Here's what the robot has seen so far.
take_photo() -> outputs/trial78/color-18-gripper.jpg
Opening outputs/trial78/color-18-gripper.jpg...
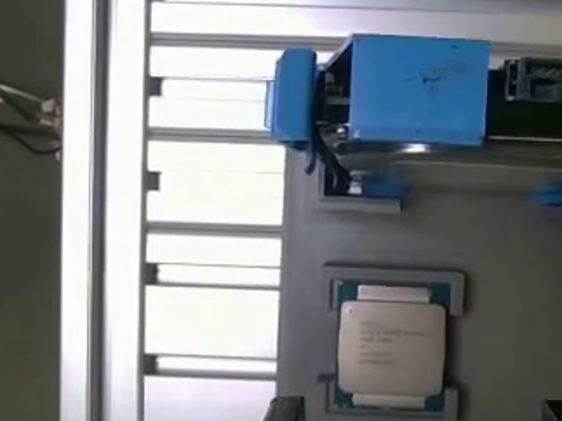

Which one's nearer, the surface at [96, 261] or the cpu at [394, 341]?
The cpu at [394, 341].
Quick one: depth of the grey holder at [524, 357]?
27.3 centimeters.
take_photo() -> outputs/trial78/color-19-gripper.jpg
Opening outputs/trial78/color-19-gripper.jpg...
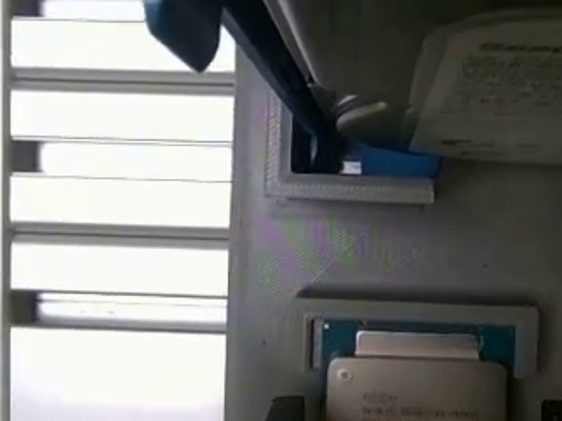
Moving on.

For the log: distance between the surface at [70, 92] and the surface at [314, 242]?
7.6 centimeters.
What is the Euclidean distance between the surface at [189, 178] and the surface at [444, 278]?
7.1 centimeters.
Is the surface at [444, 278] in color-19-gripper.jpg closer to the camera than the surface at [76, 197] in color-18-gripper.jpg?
Yes.
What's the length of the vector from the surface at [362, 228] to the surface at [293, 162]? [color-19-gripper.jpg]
4.1 centimeters.
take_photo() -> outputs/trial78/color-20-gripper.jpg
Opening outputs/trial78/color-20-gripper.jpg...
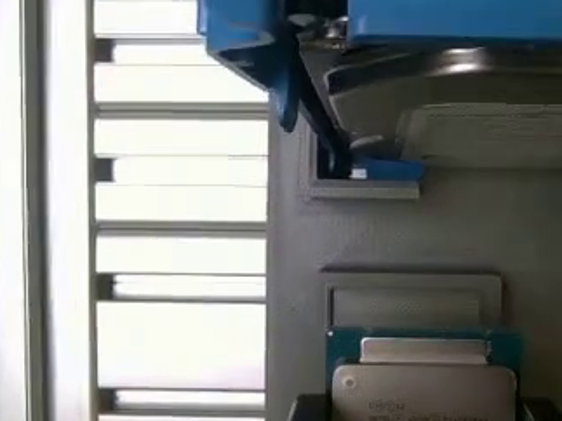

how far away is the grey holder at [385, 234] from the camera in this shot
22.0 centimeters.
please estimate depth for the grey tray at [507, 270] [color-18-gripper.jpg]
27.3 centimeters.
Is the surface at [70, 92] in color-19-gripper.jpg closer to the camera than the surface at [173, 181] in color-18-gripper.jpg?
Yes.
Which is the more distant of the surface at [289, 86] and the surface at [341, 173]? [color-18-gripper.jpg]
The surface at [341, 173].
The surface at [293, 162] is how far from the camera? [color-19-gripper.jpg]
13.4 centimeters.
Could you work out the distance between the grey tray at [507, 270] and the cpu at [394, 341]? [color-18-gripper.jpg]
5.6 centimeters.
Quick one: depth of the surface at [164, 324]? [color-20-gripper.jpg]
24.0 centimeters.
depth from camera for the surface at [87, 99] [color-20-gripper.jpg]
24.1 centimeters.
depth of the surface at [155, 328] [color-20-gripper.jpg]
24.1 centimeters.
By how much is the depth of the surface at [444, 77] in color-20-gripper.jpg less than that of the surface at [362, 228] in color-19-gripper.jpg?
8.9 centimeters.
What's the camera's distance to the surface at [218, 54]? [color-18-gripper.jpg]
29.7 centimeters.
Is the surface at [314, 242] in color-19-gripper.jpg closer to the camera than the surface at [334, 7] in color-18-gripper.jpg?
Yes.
